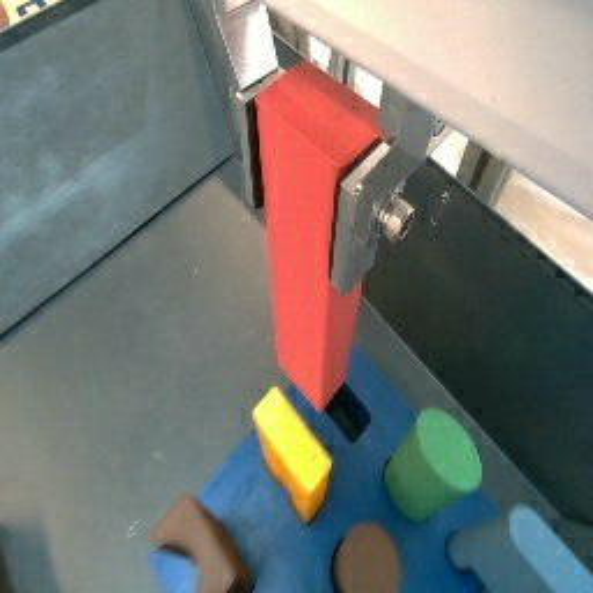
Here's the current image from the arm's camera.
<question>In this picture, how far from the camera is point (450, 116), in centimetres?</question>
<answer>approx. 6.9 cm</answer>
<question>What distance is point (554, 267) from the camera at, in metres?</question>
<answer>approx. 0.276 m</answer>
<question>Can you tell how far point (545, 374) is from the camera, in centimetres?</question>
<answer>approx. 30.5 cm</answer>
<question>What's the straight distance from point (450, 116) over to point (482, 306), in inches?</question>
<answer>approx. 11.9 in</answer>
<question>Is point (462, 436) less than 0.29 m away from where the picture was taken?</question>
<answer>yes</answer>
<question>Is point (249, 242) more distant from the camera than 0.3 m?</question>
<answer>yes</answer>
